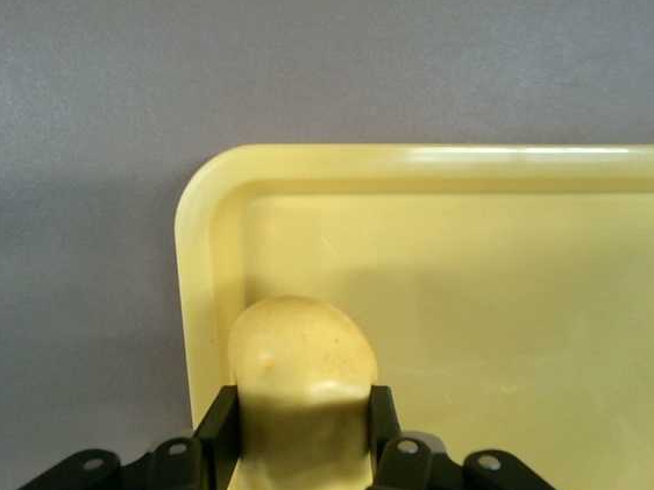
Along the camera's viewing axis, the point at <331, 29> is 20 centimetres out.
Along the camera's viewing axis, the point at <410, 325> is 23 centimetres out.
Along the camera's viewing axis, the point at <466, 27> is 20 centimetres out.
Along the camera's viewing axis, the point at <491, 425> is 24 centimetres out.
Along the camera's viewing axis, the point at <352, 119> is 21 centimetres out.
Along the camera's viewing axis, the point at <306, 9> is 20 centimetres out.
